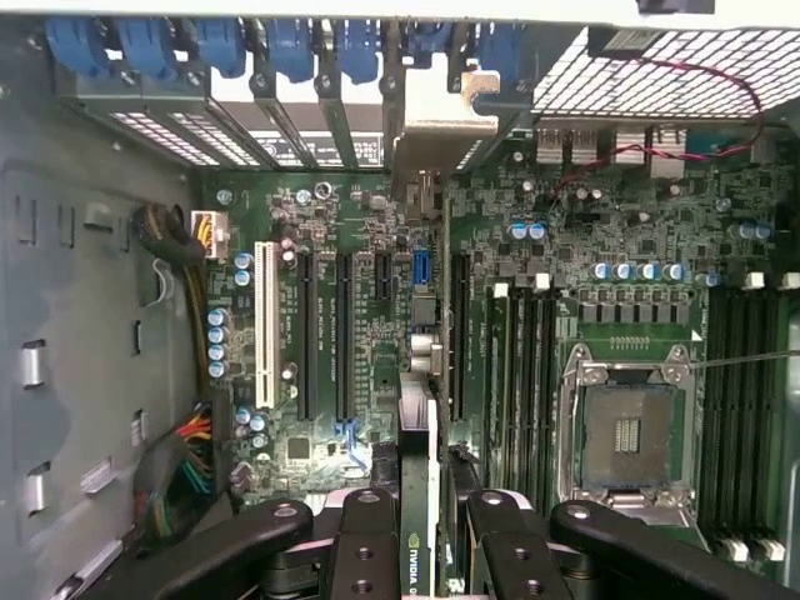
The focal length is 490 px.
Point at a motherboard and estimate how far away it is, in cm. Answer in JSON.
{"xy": [554, 309], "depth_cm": 26.3}
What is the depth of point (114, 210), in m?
0.188
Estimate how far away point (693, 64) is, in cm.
15.7
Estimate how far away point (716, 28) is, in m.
0.116
